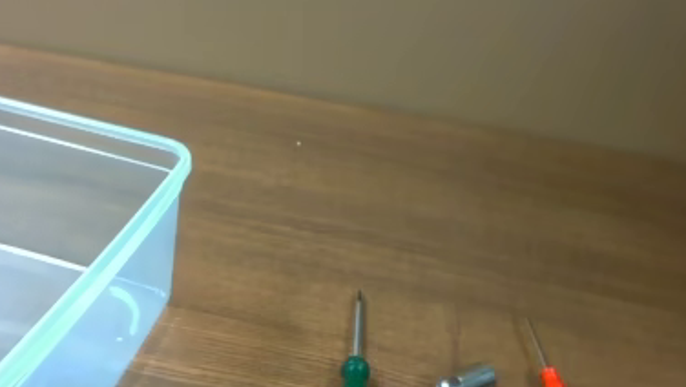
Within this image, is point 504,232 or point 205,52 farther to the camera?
point 205,52

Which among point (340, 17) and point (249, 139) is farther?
point (340, 17)

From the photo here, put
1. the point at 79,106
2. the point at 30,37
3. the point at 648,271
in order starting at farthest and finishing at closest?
the point at 30,37 > the point at 79,106 > the point at 648,271

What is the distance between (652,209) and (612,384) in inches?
9.79

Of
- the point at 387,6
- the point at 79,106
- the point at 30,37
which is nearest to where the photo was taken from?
the point at 79,106

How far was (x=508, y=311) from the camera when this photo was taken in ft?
1.28

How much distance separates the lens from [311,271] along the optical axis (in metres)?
0.39

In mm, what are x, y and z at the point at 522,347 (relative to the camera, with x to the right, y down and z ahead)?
(109, 94, 362)

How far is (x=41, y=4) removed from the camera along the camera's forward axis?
1.967ft

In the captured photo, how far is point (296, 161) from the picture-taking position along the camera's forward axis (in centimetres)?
50.9

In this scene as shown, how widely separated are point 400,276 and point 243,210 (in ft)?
0.41

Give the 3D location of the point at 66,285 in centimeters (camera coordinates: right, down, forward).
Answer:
(-16.3, 5.4, 33.9)

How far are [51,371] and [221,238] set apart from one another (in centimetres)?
20.1

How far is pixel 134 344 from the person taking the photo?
11.93 inches

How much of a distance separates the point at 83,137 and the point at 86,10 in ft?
1.20

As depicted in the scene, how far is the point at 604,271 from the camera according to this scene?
447 mm

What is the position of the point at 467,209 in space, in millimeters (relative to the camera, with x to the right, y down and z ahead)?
(102, 13, 491)

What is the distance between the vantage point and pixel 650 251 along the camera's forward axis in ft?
1.58

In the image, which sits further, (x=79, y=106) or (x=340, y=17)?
(x=340, y=17)

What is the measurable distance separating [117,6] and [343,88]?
245 millimetres

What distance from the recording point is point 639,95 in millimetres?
614

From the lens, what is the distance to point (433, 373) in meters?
0.33
